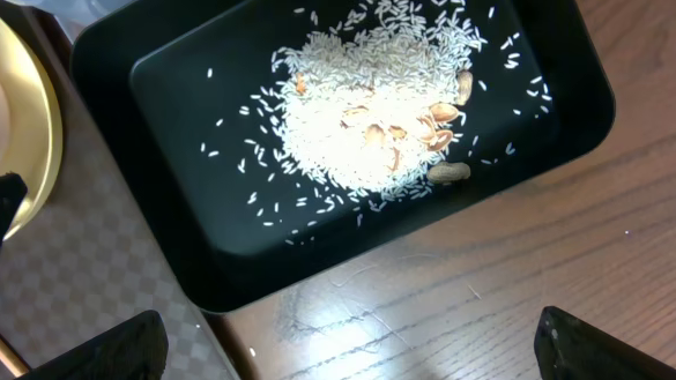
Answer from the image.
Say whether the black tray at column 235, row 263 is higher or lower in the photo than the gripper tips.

higher

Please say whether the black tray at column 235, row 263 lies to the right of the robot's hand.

no

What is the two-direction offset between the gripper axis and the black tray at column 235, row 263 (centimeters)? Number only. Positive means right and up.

[-7.8, -7.8]

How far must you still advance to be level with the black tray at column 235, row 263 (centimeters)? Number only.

15.4

